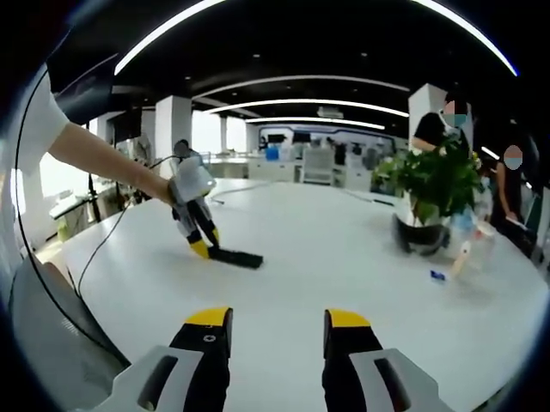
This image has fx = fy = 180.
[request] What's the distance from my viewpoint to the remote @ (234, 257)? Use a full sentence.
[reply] In camera coordinates, the remote @ (234, 257) has a depth of 14.3 in.
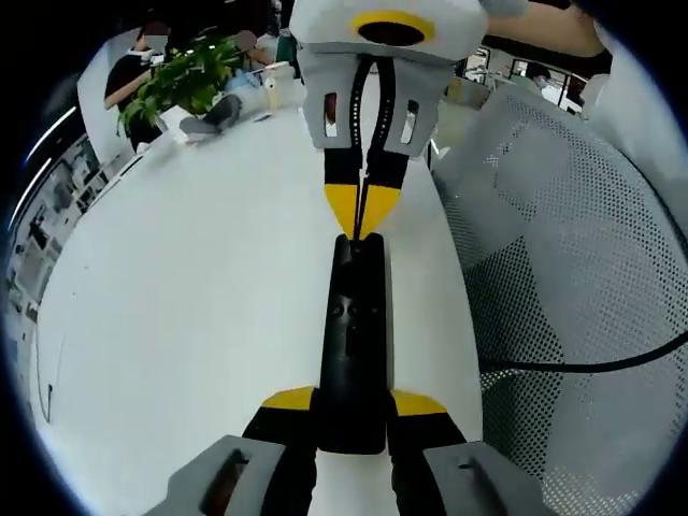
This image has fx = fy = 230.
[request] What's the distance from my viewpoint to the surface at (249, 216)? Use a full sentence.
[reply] In camera coordinates, the surface at (249, 216) has a depth of 8.3 in.
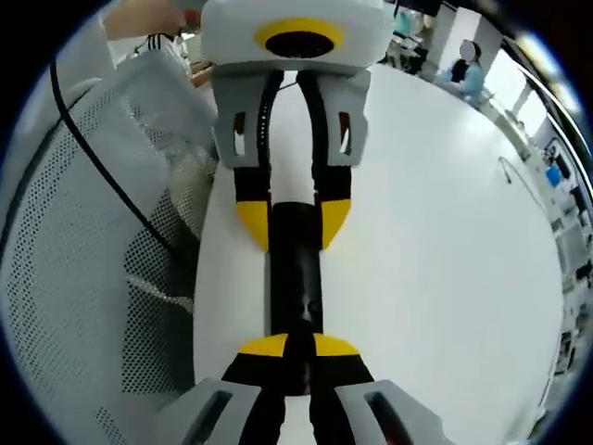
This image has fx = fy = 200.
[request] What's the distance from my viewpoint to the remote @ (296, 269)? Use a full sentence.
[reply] In camera coordinates, the remote @ (296, 269) has a depth of 5.5 in.
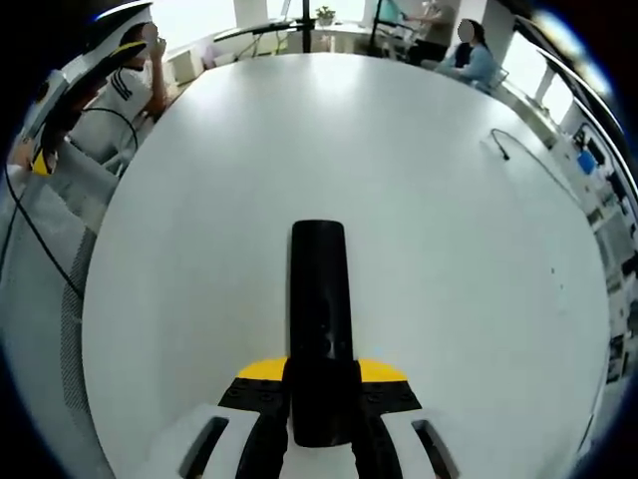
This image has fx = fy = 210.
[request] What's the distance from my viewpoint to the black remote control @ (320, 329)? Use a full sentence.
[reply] In camera coordinates, the black remote control @ (320, 329) has a depth of 4.5 in.
